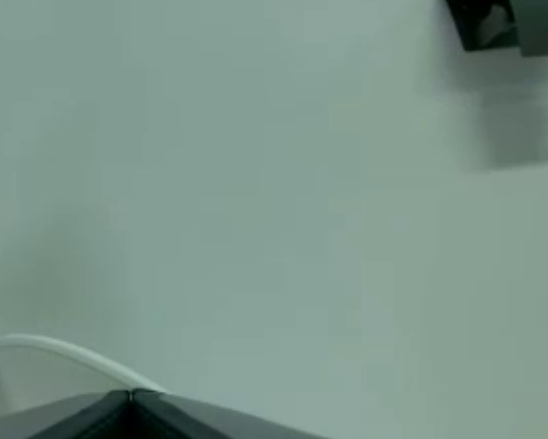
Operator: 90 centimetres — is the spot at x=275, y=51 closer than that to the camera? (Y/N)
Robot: Y
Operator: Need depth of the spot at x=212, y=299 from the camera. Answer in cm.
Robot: About 45.8 centimetres from the camera.
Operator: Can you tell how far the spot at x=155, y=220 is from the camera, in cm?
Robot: It's 45.1 centimetres away.
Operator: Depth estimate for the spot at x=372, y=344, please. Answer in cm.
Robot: Depth: 43.6 centimetres.
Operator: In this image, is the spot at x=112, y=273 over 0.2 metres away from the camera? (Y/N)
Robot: Y
